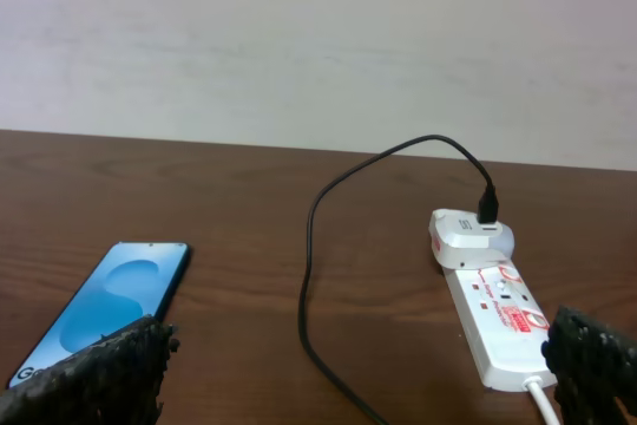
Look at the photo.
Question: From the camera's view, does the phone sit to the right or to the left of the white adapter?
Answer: left

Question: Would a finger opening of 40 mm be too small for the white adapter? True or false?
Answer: true

